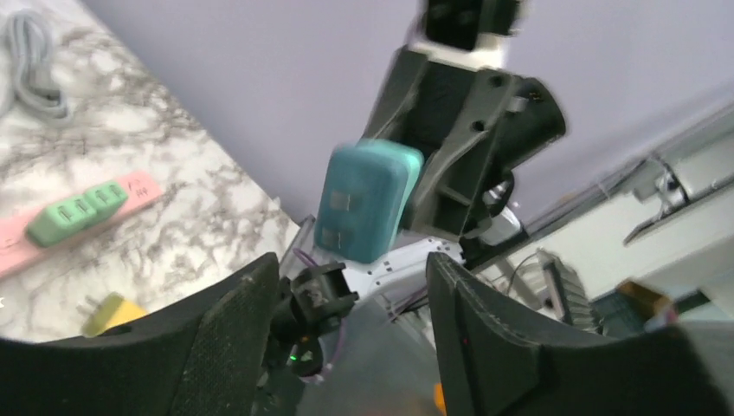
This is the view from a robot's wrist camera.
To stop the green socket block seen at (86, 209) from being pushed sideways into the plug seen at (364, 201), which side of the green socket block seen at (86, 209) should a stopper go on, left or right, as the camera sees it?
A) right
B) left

A

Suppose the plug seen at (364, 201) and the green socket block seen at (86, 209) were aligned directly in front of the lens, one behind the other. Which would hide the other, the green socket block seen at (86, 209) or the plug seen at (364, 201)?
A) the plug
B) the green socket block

A

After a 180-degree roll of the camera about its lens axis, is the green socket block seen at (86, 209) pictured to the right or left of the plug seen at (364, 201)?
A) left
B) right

B

